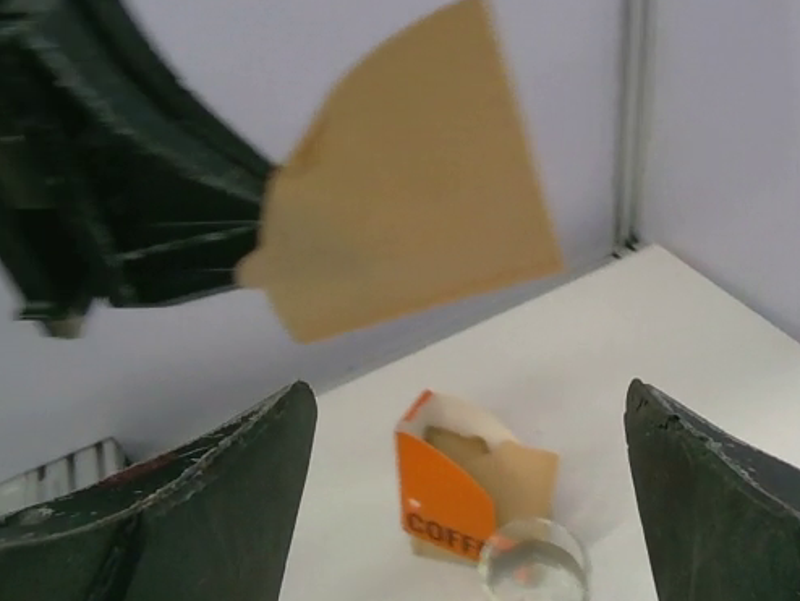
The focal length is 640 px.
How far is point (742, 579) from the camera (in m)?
0.084
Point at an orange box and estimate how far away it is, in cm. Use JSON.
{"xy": [470, 480], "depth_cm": 50.9}
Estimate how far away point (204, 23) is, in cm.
55.1
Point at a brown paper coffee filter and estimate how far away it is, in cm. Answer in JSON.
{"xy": [405, 208], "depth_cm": 21.6}
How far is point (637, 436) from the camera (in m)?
0.137
